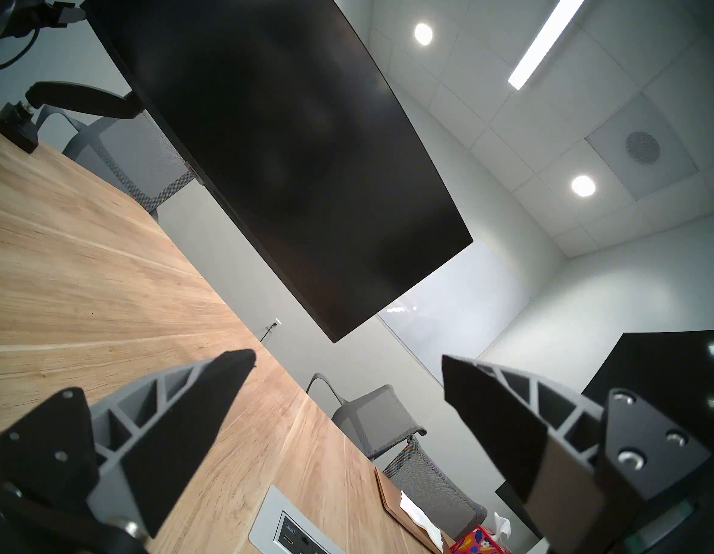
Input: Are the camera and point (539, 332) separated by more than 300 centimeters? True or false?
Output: False.
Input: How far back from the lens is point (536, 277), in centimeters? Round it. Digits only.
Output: 275
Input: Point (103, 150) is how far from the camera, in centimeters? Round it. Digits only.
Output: 101
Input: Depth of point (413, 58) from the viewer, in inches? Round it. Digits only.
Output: 100
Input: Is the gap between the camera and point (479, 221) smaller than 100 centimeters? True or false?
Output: False.
